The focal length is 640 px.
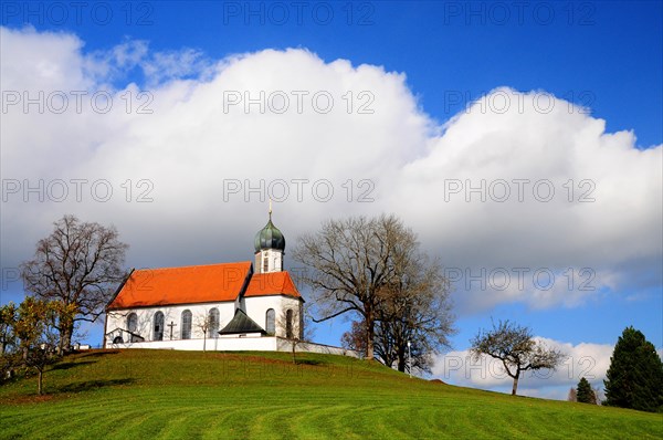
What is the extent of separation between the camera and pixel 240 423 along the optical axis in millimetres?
22391

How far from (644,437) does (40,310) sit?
106ft

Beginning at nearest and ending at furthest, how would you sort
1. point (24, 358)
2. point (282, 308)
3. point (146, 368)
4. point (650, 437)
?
point (650, 437) < point (24, 358) < point (146, 368) < point (282, 308)

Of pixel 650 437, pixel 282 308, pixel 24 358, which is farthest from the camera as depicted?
pixel 282 308

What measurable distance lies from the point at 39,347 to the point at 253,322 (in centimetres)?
3204

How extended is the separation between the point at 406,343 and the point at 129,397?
38651mm

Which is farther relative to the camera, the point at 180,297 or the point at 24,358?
the point at 180,297

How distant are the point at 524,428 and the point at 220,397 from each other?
14.2 metres

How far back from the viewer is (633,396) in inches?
2242

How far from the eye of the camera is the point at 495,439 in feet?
71.4

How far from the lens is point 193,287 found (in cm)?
7225

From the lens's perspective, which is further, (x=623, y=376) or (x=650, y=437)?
(x=623, y=376)

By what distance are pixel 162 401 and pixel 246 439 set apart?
34.5ft

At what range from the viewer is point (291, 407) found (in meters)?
27.2

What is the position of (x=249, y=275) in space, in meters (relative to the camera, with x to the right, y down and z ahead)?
(-9.37, 6.35, 73.06)

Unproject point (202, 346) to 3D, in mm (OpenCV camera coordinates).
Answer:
(-12945, 12723, 64562)

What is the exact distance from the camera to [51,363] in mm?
46562

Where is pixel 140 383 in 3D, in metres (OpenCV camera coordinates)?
(-11.48, 9.81, 38.66)

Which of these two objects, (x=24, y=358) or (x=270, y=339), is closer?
(x=24, y=358)

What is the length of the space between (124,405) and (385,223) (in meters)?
37.4

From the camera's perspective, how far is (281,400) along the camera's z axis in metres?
30.0

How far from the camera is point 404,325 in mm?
62938

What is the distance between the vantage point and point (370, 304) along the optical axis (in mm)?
61156
